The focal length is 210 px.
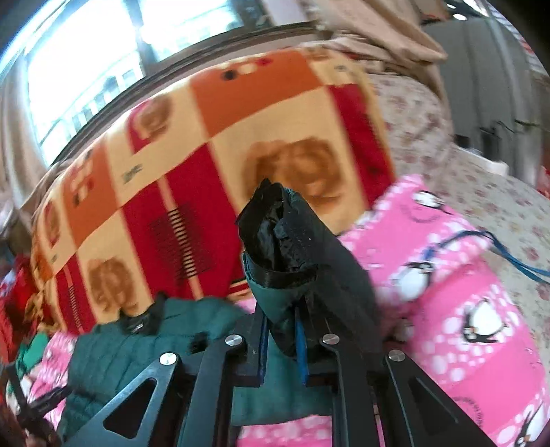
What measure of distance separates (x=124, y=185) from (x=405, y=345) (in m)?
0.587

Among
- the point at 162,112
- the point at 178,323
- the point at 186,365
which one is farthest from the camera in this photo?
the point at 162,112

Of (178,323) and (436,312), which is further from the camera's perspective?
(178,323)

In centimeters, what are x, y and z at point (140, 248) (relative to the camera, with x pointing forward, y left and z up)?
(39.3, 29.3, -4.8)

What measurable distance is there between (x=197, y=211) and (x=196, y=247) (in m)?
0.068

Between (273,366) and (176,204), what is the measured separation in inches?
13.36

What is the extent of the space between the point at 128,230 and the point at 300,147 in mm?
404

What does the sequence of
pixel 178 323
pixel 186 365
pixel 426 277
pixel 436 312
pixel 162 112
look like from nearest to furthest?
pixel 186 365
pixel 436 312
pixel 426 277
pixel 178 323
pixel 162 112

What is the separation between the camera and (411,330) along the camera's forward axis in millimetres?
188

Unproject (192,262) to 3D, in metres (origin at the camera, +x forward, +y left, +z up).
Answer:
(0.385, 0.161, -0.073)

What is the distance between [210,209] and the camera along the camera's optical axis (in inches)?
15.17

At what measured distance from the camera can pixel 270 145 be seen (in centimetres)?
38.3

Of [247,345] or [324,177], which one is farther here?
[324,177]

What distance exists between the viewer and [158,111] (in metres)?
0.378

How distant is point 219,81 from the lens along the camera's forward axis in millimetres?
368

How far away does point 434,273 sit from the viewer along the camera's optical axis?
0.622 feet

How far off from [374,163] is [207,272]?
36.2 centimetres

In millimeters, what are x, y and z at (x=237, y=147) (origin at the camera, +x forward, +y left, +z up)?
(379, 69, 145)

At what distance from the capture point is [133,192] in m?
0.392

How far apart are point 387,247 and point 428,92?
1.489 feet

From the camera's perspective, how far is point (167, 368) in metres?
0.051

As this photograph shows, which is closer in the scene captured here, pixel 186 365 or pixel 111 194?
pixel 186 365

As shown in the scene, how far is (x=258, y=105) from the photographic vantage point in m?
0.367
